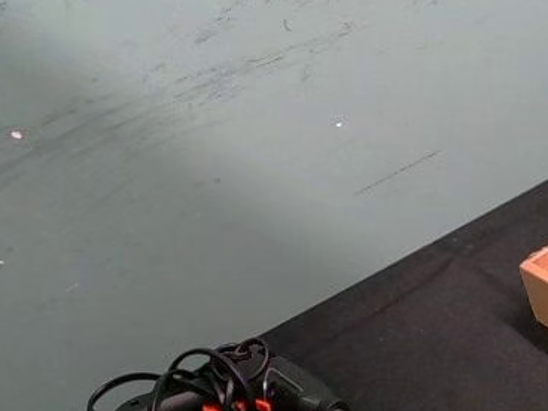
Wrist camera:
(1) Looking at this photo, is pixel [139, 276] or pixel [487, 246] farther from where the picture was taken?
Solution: Pixel [139, 276].
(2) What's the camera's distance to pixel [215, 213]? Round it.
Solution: Approx. 66 cm.
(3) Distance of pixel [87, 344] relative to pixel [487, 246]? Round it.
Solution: Approx. 46 cm.
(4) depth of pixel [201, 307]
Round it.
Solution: Approx. 69 cm.
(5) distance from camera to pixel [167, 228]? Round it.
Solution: Approx. 65 cm.
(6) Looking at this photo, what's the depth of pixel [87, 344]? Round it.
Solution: Approx. 67 cm.
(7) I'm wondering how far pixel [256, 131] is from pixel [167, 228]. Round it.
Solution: Approx. 14 cm.
